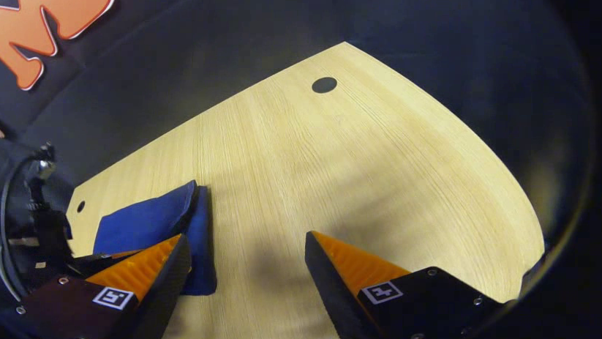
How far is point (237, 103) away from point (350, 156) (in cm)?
33.1

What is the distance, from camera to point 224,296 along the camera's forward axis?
0.894ft

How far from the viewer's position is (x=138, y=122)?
505mm

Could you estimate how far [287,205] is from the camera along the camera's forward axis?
333mm

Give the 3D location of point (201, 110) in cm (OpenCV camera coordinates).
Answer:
(-26.1, -17.5, 56.0)

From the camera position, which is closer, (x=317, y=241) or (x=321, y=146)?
(x=317, y=241)

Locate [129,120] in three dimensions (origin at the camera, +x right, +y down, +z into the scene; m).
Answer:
(-0.449, -0.139, 0.486)

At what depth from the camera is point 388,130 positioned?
34.3 cm

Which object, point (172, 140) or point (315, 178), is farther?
point (172, 140)

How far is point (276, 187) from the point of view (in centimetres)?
35.5

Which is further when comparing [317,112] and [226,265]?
[317,112]

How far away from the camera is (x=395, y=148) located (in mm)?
323

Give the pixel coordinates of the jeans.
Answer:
(151, 220)

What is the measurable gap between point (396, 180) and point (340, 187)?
0.259 ft

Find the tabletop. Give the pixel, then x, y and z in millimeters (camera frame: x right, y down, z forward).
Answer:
(355,162), at (80, -10, 334)

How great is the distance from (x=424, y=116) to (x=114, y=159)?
84.1 centimetres

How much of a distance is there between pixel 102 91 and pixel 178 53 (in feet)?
0.733

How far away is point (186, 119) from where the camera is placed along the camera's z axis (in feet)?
1.854

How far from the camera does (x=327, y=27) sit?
18.31 inches
